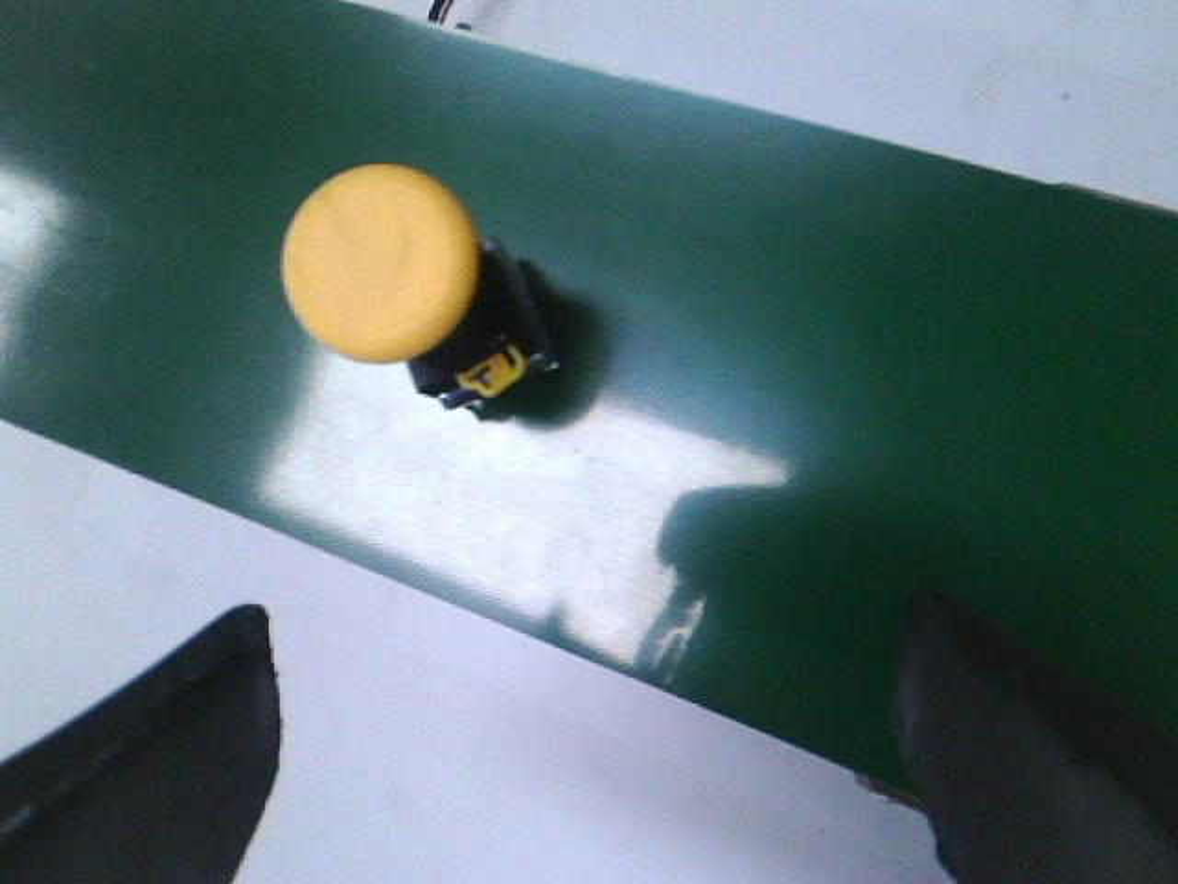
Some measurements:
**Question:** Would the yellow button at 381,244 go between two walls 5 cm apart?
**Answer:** yes

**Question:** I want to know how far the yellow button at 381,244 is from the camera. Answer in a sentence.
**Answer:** Along the camera's viewing axis, the yellow button at 381,244 is 15.7 cm out.

